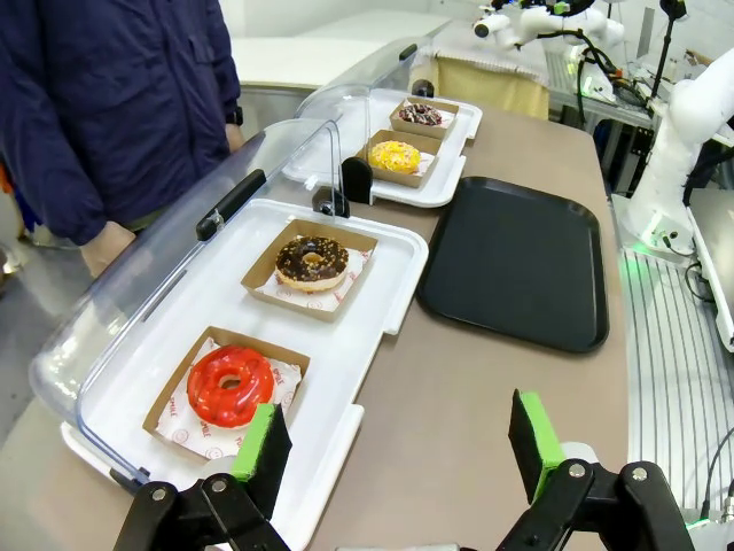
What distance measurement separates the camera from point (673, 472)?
0.454 meters

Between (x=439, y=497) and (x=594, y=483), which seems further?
(x=439, y=497)

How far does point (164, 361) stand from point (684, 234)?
1.048m

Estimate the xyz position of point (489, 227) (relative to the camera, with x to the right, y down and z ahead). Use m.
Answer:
(0.193, -0.085, 0.633)

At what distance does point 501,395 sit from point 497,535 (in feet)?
0.510

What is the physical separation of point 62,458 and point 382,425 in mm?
372

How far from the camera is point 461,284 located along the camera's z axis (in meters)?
0.547

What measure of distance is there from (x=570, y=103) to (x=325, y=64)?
1.053m

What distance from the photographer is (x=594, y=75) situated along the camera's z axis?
4.803ft

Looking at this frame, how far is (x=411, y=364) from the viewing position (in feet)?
1.505

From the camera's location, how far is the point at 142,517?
0.080 m

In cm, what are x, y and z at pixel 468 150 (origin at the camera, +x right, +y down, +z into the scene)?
(20.9, -26.8, 80.9)

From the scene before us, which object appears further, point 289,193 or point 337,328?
point 289,193

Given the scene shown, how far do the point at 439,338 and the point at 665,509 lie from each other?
41.6 centimetres

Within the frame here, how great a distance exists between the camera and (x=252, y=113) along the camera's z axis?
1212mm

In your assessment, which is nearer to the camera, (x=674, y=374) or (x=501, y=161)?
(x=674, y=374)

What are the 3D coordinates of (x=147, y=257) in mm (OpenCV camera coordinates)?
(-177, -19, 304)

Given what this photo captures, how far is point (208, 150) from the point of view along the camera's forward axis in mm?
705

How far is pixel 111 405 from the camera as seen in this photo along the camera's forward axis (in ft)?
1.317

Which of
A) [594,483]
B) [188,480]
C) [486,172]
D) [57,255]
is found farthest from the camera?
[57,255]

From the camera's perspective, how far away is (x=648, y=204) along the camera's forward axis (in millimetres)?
793

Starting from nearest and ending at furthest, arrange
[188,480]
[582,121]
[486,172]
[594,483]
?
1. [594,483]
2. [188,480]
3. [486,172]
4. [582,121]

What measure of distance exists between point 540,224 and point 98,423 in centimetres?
69.5
